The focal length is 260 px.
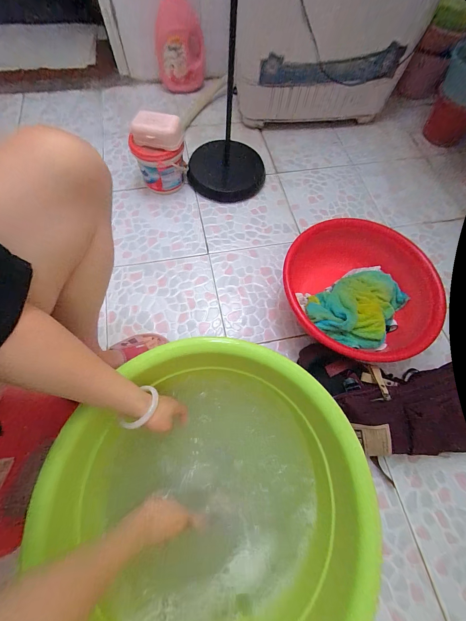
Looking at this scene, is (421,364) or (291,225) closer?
(421,364)

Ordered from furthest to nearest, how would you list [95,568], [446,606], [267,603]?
1. [446,606]
2. [267,603]
3. [95,568]

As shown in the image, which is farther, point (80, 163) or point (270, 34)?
point (270, 34)

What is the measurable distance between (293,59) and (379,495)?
3.877 ft

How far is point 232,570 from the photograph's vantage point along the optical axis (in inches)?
16.93

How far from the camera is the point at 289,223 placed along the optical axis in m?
0.839

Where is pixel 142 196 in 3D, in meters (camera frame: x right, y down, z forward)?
(-0.293, -0.371, 0.859)

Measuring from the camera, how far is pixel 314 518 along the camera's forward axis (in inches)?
18.46

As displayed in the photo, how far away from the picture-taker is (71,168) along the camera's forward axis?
293 mm

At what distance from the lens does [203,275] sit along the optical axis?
2.511 ft

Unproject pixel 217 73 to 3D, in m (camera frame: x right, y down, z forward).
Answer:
(-0.060, -0.930, 1.037)

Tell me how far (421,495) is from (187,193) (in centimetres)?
100.5

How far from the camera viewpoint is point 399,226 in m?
0.840

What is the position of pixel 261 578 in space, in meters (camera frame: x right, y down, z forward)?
(0.047, 0.434, 0.427)

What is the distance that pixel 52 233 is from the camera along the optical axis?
32.1 cm

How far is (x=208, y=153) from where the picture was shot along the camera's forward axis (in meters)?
0.893

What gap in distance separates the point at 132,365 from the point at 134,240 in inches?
18.83

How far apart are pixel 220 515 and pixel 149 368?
292 mm

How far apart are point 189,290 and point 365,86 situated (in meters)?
0.907

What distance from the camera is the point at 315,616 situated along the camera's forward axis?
363 mm

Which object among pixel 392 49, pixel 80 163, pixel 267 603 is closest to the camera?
pixel 80 163

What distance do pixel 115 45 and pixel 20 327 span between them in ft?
3.908

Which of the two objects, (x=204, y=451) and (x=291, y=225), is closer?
(x=204, y=451)
